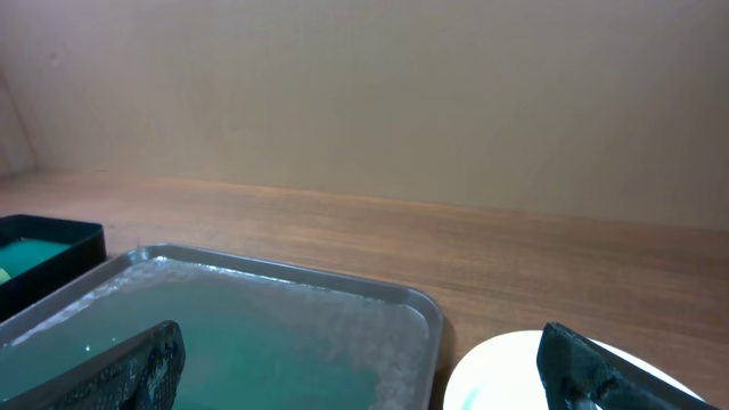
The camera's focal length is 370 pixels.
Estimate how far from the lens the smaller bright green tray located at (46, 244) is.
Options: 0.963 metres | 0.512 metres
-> 0.512 metres
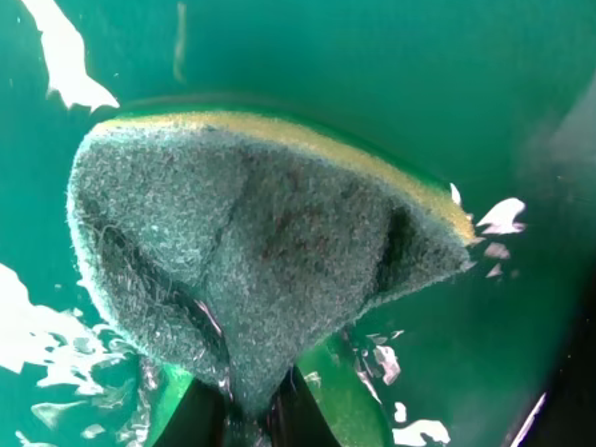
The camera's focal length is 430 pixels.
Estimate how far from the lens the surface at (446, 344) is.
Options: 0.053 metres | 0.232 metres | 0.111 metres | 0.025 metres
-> 0.111 metres
